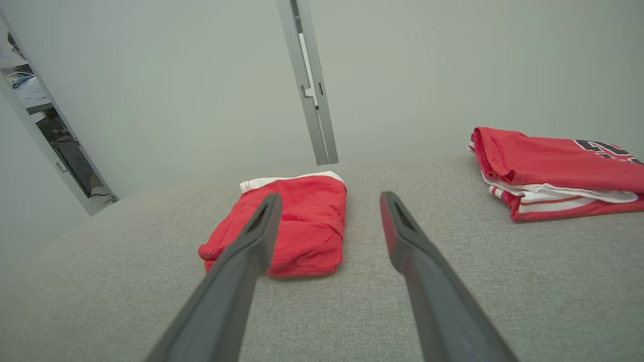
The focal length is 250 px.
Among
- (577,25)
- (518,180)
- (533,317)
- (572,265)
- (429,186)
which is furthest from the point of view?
(577,25)

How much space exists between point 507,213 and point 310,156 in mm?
641

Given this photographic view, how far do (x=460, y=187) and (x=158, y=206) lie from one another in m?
0.56

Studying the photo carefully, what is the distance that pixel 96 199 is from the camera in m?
1.23

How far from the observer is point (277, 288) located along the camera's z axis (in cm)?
25.8

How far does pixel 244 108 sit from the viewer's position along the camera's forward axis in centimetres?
81.4

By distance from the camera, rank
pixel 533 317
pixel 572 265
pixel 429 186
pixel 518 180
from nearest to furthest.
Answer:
pixel 533 317
pixel 572 265
pixel 518 180
pixel 429 186

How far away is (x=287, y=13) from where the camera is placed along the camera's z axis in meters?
0.66

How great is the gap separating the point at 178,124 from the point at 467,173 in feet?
3.01

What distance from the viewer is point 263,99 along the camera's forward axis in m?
0.79

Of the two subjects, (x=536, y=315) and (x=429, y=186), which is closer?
(x=536, y=315)

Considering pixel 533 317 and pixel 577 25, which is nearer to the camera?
pixel 533 317

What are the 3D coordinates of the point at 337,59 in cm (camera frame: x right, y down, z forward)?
(4.6, -33.9, 69.4)

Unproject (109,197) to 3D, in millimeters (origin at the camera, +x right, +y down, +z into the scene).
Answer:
(-1013, 86, 1155)

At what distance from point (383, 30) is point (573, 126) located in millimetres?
601

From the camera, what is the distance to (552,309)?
0.19 metres

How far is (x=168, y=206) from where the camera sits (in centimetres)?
49.6

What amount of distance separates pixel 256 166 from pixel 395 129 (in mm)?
499

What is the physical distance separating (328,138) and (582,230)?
649mm

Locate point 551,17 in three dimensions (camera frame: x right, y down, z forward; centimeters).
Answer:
(55.3, -39.0, 56.1)

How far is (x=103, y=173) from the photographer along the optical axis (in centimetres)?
107.2

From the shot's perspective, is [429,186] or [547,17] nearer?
[429,186]

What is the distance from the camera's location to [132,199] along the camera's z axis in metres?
0.60
